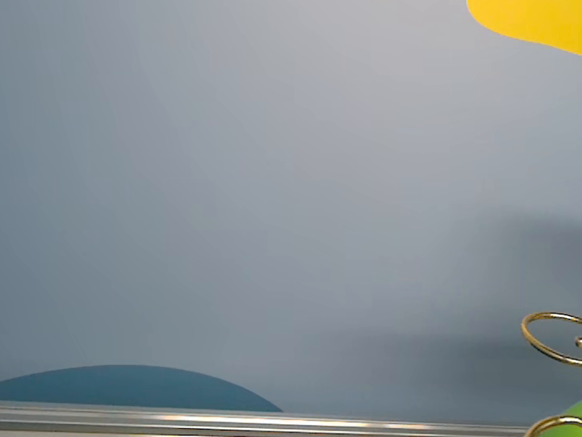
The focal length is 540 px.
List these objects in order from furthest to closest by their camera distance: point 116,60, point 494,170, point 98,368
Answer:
point 98,368
point 494,170
point 116,60

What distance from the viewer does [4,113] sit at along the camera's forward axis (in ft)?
1.659

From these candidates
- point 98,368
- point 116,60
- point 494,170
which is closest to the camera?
point 116,60

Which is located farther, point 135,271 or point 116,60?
point 135,271

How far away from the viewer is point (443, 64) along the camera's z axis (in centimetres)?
50.6

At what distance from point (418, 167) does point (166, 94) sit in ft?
0.778

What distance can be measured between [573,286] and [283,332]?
13.27 inches

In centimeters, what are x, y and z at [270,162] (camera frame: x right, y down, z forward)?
(-1.5, -4.4, 52.5)

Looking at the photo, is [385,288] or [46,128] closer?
[46,128]

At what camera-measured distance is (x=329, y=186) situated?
0.534 m

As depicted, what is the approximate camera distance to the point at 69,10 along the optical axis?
0.486 m

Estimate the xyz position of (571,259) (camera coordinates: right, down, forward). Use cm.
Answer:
(32.2, 4.5, 57.4)

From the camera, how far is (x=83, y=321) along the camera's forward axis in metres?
0.561

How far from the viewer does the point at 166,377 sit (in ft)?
1.911

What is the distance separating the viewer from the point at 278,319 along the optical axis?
571 mm

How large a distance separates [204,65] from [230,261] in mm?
169

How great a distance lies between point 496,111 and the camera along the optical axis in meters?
0.521

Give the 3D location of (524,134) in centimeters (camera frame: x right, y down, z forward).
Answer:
(23.8, -7.7, 52.9)

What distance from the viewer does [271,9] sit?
1.604 ft

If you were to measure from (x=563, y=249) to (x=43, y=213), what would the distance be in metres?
0.520

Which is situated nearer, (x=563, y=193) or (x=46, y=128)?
(x=46, y=128)

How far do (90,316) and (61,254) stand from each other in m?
0.062

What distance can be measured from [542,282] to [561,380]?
0.451ft
